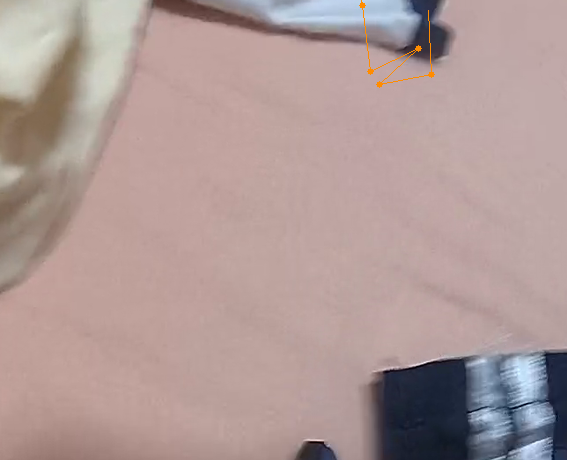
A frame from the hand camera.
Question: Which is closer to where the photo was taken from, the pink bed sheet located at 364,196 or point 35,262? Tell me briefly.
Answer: Point 35,262 is in front.

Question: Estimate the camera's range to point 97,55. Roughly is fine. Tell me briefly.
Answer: Point 97,55 sits about 15 centimetres away.

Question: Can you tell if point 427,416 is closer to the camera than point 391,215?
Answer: yes

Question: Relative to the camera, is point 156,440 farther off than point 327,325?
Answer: no

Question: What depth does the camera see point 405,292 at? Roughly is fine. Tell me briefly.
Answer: Maybe 15 centimetres.

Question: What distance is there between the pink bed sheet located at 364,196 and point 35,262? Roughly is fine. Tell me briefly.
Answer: The distance is about 10 centimetres.

